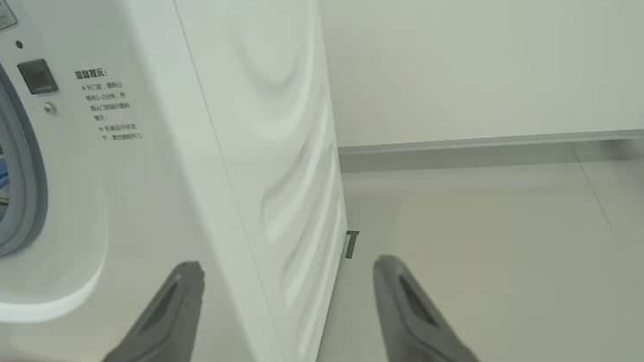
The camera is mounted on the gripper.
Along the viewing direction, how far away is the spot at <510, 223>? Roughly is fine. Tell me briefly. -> Relative to the camera, the spot at <510, 223> sits at a depth of 819 millimetres.
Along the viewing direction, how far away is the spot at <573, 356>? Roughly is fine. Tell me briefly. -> Relative to the camera, the spot at <573, 356> sits at a depth of 568 millimetres.
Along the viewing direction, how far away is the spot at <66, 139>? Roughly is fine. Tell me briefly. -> Relative to the camera, the spot at <66, 139> sits at a depth of 312 millimetres.
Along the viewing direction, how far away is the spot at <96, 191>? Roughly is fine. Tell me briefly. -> Relative to the camera, the spot at <96, 191> sits at a depth of 320 millimetres.
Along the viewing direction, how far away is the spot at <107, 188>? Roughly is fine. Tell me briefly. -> Relative to the camera, the spot at <107, 188> sits at a depth of 306 millimetres.
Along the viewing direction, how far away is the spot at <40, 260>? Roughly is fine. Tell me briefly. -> Relative to the camera, the spot at <40, 260> sits at a depth of 406 millimetres.
